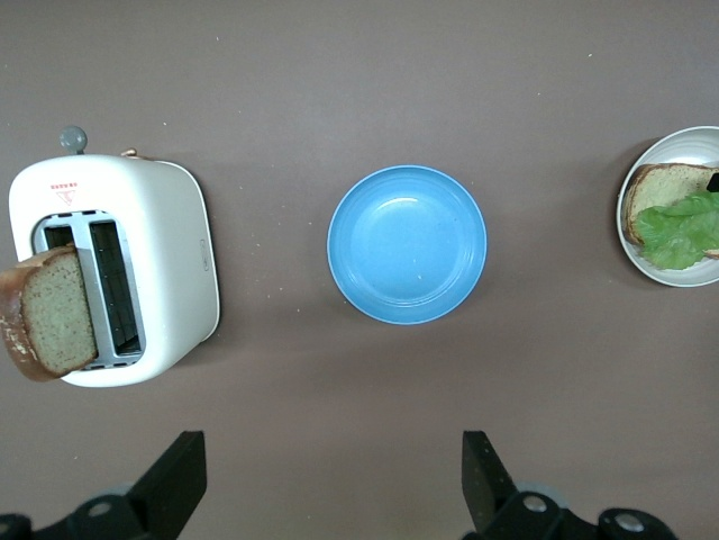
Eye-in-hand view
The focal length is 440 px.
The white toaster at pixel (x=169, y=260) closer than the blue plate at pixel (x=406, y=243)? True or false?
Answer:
true
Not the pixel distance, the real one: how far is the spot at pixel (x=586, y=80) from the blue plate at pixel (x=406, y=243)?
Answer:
around 11.8 inches
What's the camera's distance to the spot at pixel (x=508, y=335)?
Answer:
around 23.1 inches
